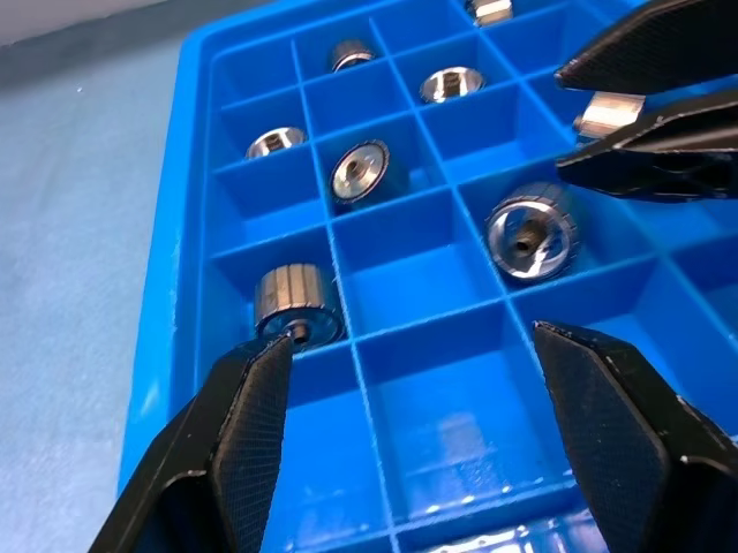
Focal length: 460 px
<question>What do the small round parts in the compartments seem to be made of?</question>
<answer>They seem to be made of shiny metal.</answer>
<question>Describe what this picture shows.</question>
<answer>Black gripper fingers reach over a blue divided tray that holds several small, shiny cylindrical parts in separate compartments.</answer>
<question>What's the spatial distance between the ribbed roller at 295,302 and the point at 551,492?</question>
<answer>10 centimetres</answer>
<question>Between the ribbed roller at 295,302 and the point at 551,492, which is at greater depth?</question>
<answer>the ribbed roller at 295,302</answer>
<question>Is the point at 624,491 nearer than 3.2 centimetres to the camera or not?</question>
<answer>no</answer>
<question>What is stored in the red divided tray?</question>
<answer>The tray is blue, not red; it holds small cylindrical parts.</answer>
